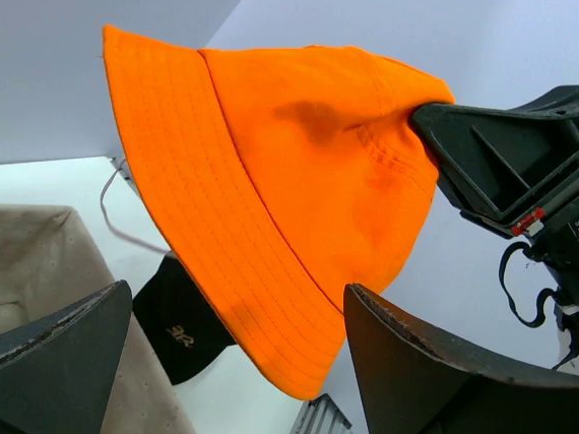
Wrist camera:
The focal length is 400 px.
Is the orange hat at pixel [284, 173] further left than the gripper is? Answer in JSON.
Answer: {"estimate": false}
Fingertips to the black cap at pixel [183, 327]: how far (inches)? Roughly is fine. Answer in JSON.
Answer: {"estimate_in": 17}
